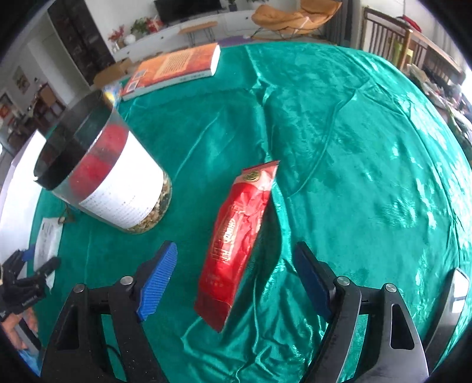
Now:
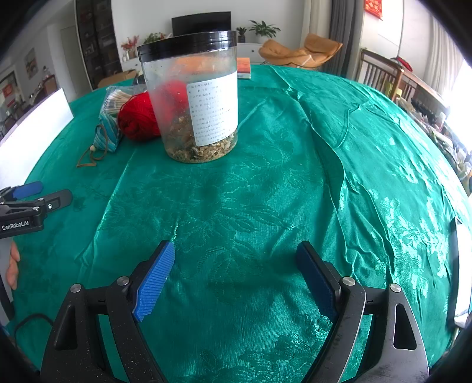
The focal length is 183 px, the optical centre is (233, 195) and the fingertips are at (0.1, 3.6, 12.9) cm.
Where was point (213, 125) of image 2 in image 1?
[125, 216]
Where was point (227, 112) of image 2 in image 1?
[133, 200]
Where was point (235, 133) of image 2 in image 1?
[165, 194]
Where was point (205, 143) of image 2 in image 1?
[129, 226]
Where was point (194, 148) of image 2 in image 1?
[125, 229]
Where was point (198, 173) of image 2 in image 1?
[136, 247]
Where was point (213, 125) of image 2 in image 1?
[126, 215]
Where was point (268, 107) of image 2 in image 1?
[218, 128]
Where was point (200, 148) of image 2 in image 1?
[129, 228]
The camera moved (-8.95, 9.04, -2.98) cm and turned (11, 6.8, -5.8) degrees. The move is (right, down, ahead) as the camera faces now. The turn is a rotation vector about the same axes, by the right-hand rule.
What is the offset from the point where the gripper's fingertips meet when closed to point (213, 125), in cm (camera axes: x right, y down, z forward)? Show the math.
In image 1: (125, 216)
Lens distortion: too large to triangulate
Depth ≈ 14.4 cm
Right of the camera ≈ -1.7 cm
Down from the camera ≈ -5.8 cm
Offset = (right, down, depth) - fingertips = (-1.7, -5.8, 14.4) - (0.1, 3.6, 12.9) = (-1.8, -9.4, 1.5) cm
If I closed now, would that point be between the fingertips? no
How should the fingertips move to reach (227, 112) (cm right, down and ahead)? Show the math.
In image 1: (133, 200)
Lens distortion: too large to triangulate
Depth ≈ 14.5 cm
Right of the camera ≈ -0.5 cm
Down from the camera ≈ -7.0 cm
Offset = (right, down, depth) - fingertips = (-0.5, -7.0, 14.5) - (0.1, 3.6, 12.9) = (-0.6, -10.6, 1.6) cm
If I closed now, would that point be between the fingertips? no
